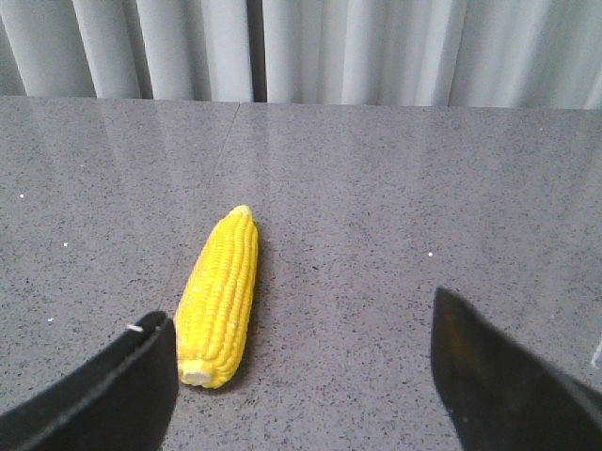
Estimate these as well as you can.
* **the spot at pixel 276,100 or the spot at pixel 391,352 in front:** the spot at pixel 391,352
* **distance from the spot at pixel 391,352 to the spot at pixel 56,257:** 30 centimetres
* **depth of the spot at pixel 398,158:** 57 centimetres
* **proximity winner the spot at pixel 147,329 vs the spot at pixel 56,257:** the spot at pixel 147,329
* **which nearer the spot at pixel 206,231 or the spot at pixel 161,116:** the spot at pixel 206,231
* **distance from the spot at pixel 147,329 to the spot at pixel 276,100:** 66 centimetres
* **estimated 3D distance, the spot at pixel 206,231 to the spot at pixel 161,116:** 28 centimetres
